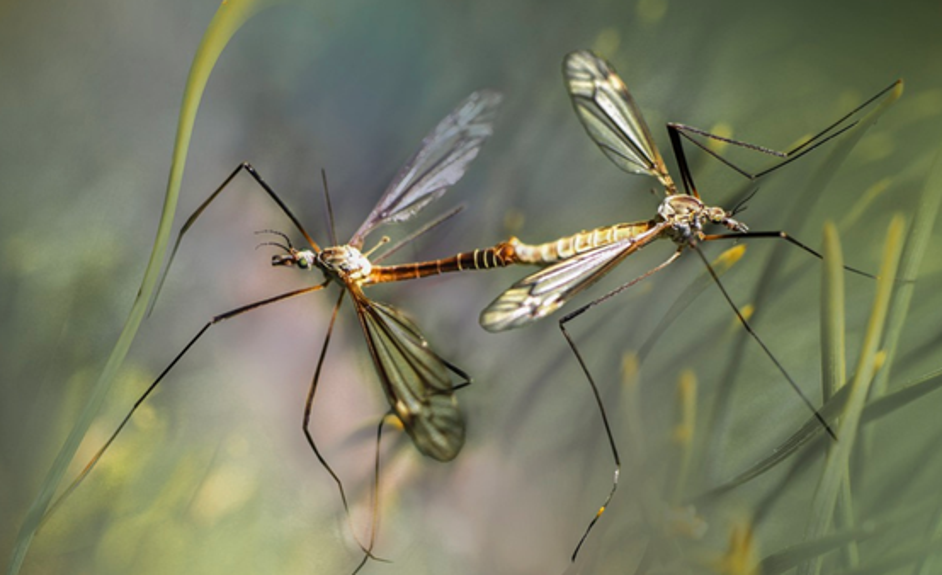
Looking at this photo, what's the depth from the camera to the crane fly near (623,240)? approximately 5.5 inches
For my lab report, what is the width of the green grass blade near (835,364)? approximately 0.1 inches
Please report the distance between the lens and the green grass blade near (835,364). approximately 5.4 inches
